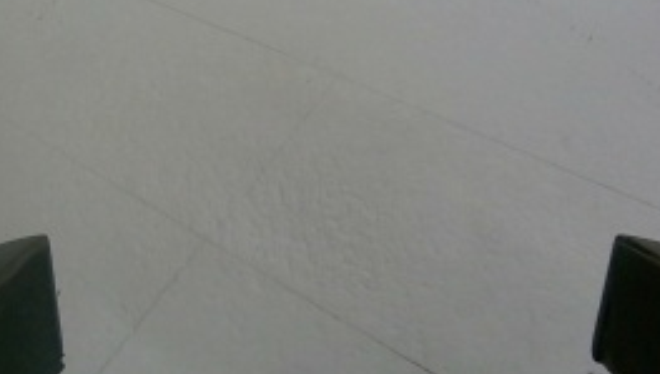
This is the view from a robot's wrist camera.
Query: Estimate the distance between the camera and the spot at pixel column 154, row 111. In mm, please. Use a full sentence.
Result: The camera is separated from the spot at pixel column 154, row 111 by 229 millimetres.
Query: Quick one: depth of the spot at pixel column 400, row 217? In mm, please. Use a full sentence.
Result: Relative to the camera, the spot at pixel column 400, row 217 sits at a depth of 199 millimetres.
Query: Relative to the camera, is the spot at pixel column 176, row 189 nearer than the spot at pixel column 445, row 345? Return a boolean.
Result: False
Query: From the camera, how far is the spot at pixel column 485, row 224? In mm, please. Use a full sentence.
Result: As far as I can tell, the spot at pixel column 485, row 224 is 197 millimetres from the camera.
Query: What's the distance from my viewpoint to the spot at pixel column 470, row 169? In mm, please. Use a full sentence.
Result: The distance from the camera to the spot at pixel column 470, row 169 is 210 millimetres.
